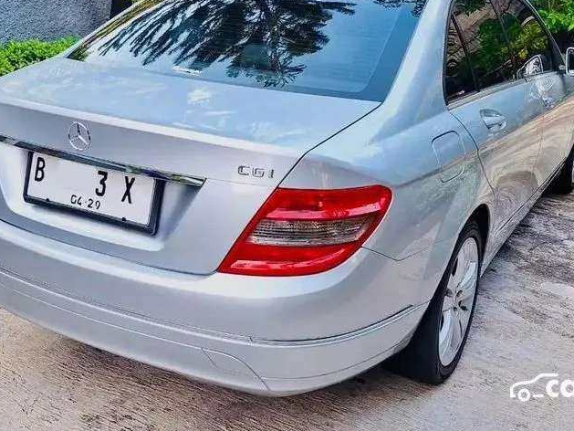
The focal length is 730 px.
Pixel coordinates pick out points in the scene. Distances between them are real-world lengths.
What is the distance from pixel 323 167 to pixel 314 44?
0.83m

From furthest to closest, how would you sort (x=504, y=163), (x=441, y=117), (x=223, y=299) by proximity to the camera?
(x=504, y=163), (x=441, y=117), (x=223, y=299)

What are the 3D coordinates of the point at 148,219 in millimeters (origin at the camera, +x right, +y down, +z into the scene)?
(-393, 11, 2087)

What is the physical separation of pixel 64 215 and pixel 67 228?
0.05 meters

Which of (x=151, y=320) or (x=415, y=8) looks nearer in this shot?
(x=151, y=320)

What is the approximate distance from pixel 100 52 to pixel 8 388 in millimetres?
1303

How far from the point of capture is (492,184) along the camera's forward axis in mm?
2923

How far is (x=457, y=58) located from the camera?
9.24 feet

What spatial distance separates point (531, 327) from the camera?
3.30m

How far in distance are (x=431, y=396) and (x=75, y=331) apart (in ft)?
4.30

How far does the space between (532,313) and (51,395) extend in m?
2.14

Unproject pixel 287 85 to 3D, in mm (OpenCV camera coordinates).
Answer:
(3, -431, 2423)

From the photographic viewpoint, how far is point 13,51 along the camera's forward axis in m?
5.65

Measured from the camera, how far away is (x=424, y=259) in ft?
7.71

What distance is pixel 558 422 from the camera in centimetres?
264

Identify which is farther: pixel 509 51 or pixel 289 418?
pixel 509 51

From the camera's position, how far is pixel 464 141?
2608mm

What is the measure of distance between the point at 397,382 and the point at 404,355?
181 mm

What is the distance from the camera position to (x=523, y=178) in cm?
353

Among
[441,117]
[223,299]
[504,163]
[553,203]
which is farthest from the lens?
[553,203]

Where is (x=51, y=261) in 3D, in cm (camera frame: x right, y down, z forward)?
(-70, 14, 221)

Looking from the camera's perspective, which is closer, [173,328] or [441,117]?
[173,328]

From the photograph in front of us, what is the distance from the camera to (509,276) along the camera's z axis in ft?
12.6
